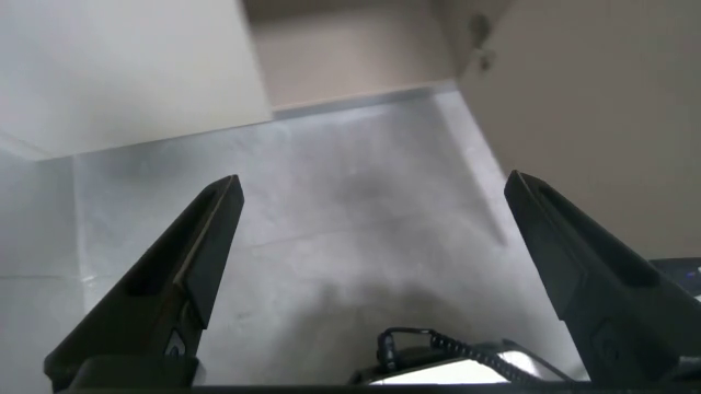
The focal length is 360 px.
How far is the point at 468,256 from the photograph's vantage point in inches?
31.07

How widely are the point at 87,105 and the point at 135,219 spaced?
11.66 inches

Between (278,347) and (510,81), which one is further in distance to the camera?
(278,347)

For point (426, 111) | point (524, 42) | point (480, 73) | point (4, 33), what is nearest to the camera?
point (4, 33)

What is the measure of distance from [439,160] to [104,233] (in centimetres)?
74.6

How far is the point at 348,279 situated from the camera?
2.484 ft

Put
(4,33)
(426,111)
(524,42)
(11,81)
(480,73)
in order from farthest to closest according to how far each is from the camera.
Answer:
1. (426,111)
2. (480,73)
3. (524,42)
4. (11,81)
5. (4,33)

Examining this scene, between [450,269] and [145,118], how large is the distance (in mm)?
665

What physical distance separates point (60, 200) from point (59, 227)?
0.053 meters

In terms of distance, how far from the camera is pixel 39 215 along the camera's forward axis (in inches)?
24.92

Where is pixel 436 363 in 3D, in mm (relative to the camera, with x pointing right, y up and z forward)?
(122, -226, 488)

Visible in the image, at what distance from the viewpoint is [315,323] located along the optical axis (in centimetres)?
73.6

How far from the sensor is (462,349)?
1.689 ft

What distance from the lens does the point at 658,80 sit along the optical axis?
36.8 cm

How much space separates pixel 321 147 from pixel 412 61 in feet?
0.876

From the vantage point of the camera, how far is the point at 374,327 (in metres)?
0.742

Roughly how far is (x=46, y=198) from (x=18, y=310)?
0.676ft

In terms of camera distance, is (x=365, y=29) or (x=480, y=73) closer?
(x=480, y=73)

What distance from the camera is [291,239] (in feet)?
2.505

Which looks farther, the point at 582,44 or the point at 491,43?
the point at 491,43

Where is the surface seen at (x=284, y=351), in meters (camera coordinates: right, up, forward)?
(-0.132, -0.308, 0.721)

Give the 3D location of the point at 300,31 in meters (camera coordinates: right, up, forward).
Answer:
(-0.100, 0.352, 0.726)

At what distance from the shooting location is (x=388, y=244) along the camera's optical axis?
77.8 centimetres
